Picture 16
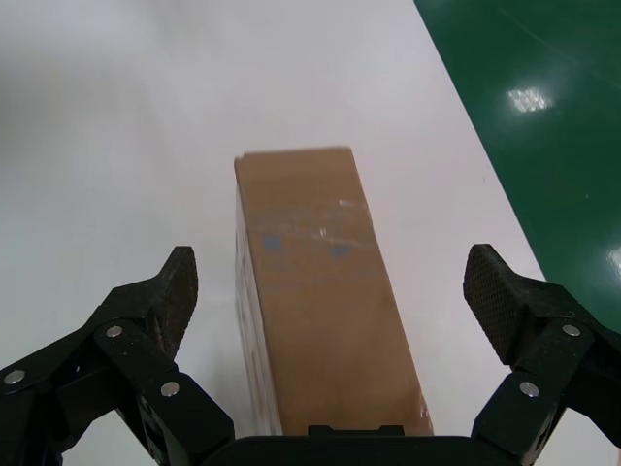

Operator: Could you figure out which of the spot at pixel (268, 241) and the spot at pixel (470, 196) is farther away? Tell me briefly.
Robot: The spot at pixel (470, 196) sits farther back.
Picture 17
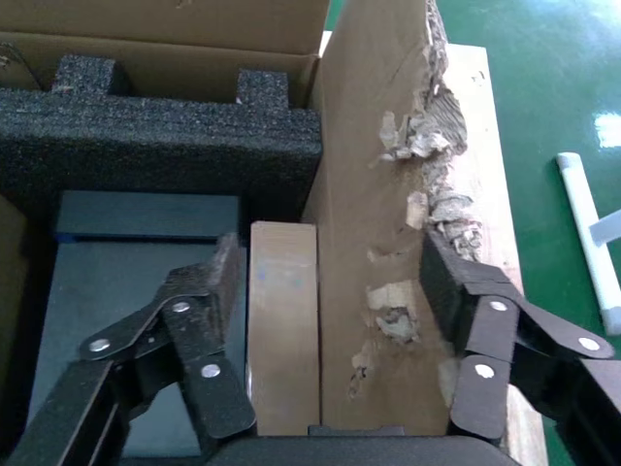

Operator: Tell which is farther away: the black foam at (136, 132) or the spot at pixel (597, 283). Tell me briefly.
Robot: The spot at pixel (597, 283), it's more distant.
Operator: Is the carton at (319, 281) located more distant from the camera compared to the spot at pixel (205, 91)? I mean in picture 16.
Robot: no
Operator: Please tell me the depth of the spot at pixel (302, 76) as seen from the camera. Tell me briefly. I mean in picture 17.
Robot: About 0.372 m.
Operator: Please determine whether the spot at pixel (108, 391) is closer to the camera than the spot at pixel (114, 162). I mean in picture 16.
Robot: yes
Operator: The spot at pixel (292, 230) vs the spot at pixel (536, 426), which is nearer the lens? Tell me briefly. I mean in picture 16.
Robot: I'd say the spot at pixel (536, 426).
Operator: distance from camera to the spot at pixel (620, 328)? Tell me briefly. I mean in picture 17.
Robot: I'd say 1.255 m.
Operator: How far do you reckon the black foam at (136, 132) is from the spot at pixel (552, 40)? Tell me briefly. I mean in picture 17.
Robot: My estimate is 1.799 m.
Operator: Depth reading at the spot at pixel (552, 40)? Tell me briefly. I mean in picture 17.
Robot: I'd estimate 1.615 m.
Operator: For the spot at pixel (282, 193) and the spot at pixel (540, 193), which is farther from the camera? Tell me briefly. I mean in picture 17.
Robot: The farther one is the spot at pixel (540, 193).
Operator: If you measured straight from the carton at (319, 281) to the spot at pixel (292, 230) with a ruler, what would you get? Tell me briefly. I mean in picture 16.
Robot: Somewhere around 0.022 m.
